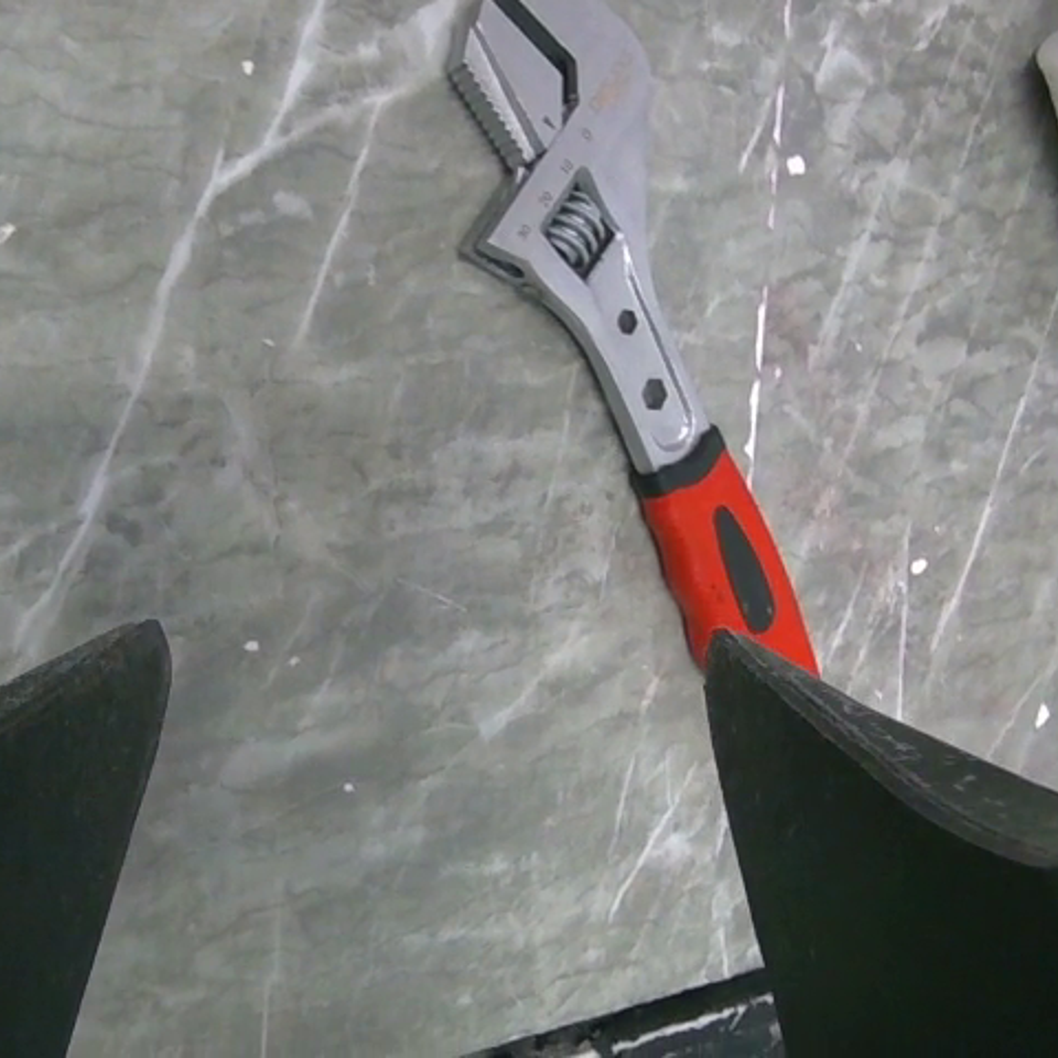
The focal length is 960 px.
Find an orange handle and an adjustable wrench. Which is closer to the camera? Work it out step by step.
Orange handle: at (724, 567), depth ≈ 26.3 cm
Adjustable wrench: at (547, 71), depth ≈ 22.1 cm
Comparison: 22.1 < 26.3
Answer: adjustable wrench
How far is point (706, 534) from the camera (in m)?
0.26
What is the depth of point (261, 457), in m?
0.21
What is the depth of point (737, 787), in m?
0.13
